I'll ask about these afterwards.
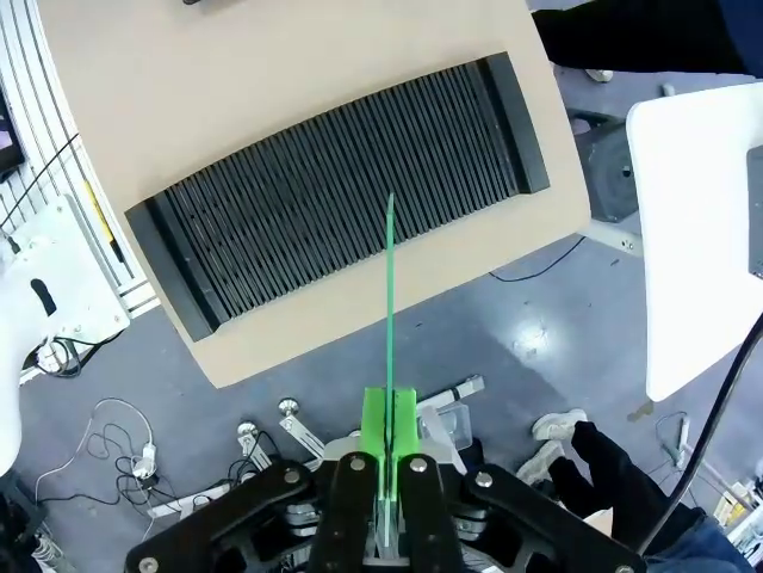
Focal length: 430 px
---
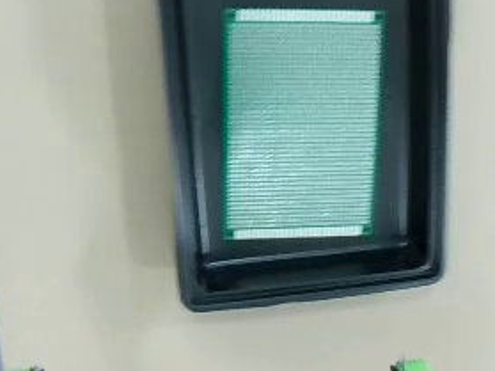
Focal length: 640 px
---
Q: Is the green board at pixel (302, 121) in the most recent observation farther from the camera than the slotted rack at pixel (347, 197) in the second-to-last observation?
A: no
